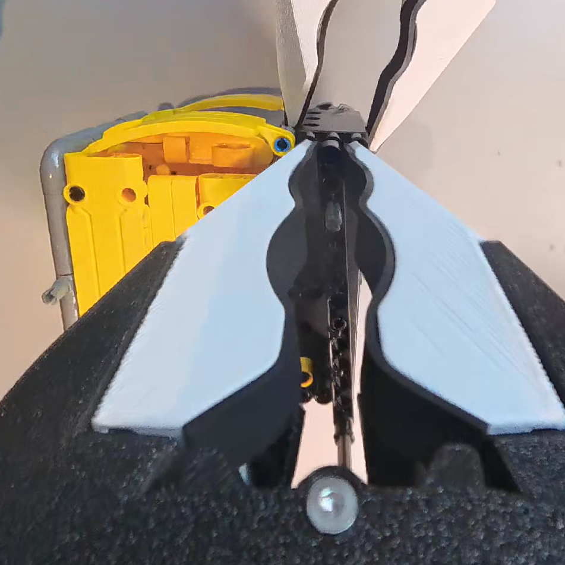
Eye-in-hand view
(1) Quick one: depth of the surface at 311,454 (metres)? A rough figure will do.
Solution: Approx. 0.32 m.
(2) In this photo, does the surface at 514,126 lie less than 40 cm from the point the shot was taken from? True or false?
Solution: True.
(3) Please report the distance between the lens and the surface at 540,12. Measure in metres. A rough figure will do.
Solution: Approx. 0.25 m.
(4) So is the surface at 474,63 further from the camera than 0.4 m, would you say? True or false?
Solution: False.
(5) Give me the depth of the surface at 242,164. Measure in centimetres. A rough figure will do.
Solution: Approx. 16 cm.
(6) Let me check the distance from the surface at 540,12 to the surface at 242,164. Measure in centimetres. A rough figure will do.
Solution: Approx. 22 cm.
